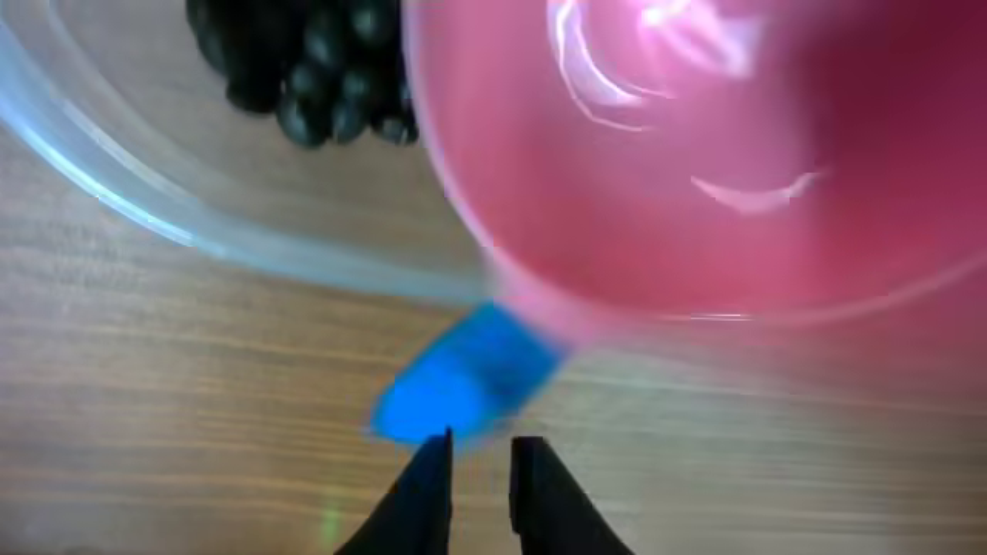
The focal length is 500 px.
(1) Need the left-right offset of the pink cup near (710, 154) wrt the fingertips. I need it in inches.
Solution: 3 inches right
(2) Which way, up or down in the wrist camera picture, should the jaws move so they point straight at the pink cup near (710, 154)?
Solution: up
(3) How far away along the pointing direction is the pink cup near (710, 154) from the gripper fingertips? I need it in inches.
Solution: ~3 inches
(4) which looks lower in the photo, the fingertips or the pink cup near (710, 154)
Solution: the fingertips
